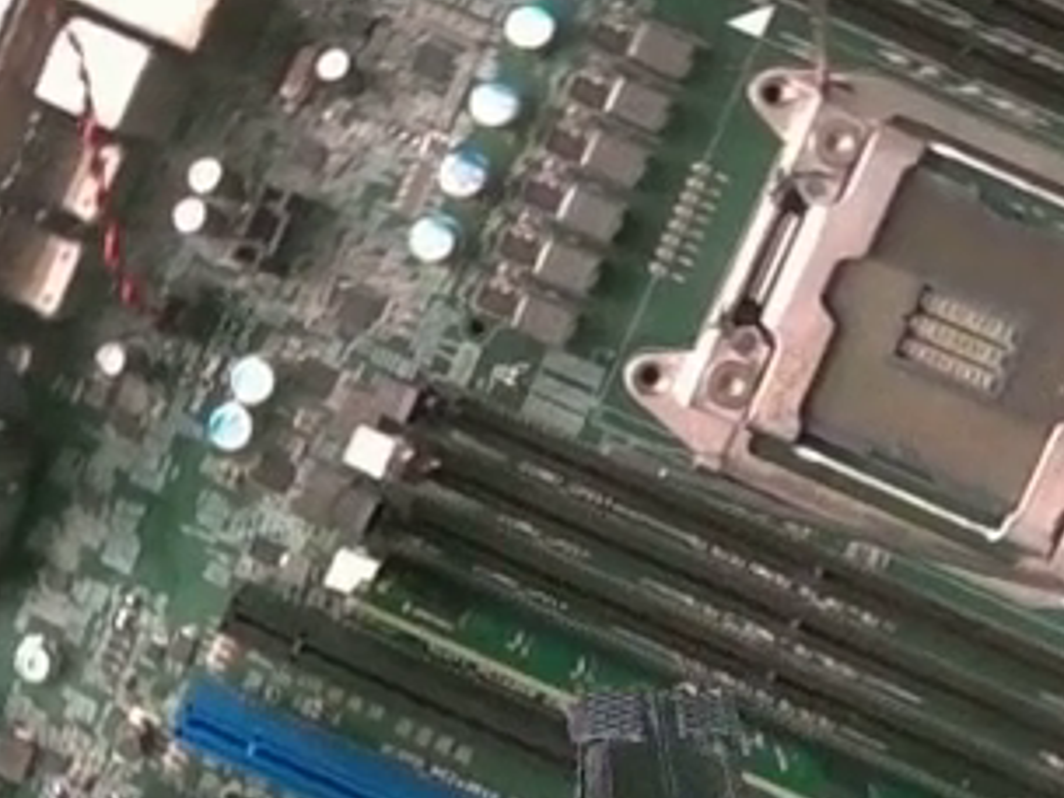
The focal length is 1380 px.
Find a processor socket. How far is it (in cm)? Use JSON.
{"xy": [957, 344], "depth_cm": 24.6}
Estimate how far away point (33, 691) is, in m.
0.253
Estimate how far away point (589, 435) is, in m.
0.250
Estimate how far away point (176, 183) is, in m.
0.252
